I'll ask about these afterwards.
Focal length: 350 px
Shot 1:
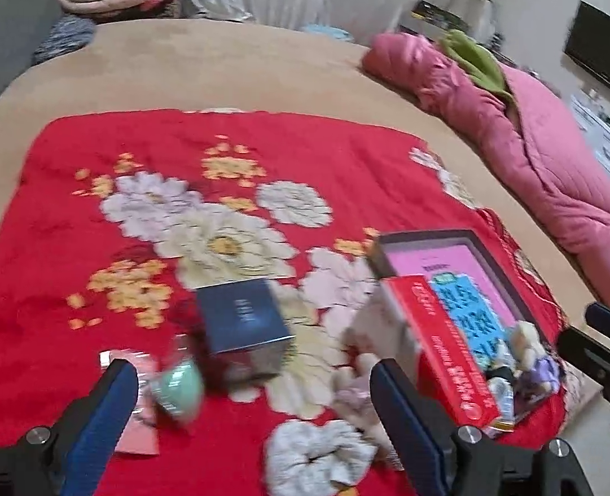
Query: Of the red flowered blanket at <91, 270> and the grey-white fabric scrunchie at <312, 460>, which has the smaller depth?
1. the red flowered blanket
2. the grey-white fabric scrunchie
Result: 2
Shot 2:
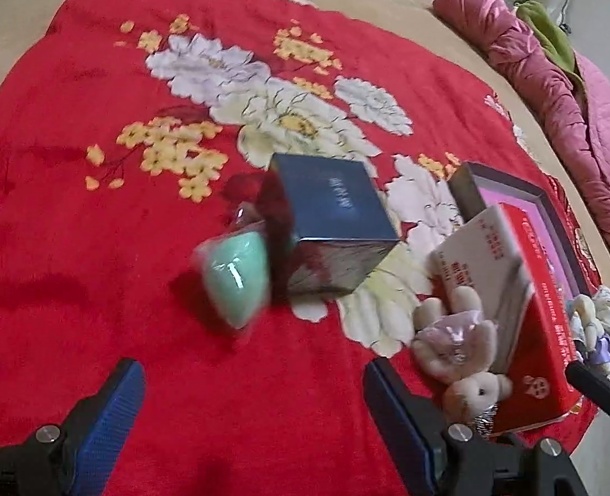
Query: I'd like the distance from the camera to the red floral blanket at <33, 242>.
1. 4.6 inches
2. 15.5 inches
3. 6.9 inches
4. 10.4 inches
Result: 3
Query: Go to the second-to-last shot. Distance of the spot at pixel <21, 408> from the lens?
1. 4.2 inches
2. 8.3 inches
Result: 2
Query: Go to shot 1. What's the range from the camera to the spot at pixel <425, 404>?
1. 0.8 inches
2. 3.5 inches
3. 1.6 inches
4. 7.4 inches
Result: 2
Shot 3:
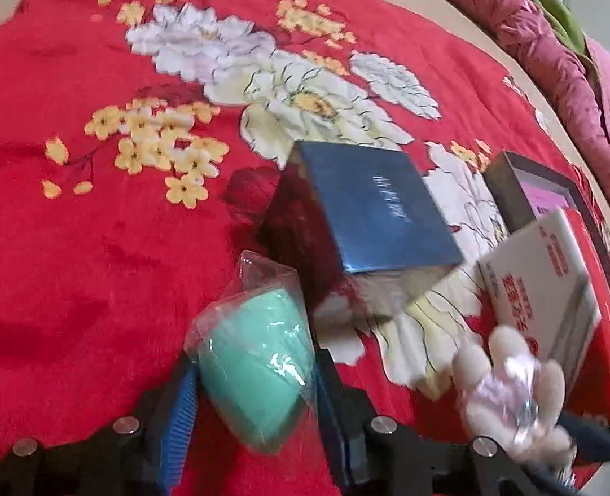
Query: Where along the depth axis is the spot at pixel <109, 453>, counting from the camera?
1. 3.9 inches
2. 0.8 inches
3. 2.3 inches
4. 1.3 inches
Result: 3
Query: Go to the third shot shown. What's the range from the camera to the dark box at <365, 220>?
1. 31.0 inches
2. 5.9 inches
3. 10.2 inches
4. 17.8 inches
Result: 2
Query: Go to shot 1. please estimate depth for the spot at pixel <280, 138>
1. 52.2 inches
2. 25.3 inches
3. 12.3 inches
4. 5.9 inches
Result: 2
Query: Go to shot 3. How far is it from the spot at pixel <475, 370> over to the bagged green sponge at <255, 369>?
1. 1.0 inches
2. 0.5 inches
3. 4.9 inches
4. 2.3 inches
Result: 3
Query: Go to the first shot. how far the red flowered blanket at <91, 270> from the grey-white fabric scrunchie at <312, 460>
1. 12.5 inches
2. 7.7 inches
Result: 1
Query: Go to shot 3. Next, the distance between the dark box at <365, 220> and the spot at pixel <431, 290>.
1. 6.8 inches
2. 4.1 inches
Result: 2
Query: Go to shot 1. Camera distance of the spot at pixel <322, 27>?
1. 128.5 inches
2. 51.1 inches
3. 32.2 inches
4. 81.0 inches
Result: 4
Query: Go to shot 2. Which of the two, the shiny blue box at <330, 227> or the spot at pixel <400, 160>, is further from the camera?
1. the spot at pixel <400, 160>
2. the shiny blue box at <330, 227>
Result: 1
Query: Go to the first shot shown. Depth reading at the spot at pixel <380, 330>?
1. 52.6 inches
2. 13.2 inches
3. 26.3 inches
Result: 2
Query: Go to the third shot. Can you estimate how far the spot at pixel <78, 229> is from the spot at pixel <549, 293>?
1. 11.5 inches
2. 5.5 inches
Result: 1
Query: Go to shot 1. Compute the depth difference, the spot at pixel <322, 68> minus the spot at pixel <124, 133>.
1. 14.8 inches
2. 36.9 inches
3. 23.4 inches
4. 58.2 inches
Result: 3
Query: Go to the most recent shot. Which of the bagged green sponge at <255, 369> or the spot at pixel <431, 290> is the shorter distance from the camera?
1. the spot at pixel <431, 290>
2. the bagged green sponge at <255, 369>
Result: 2
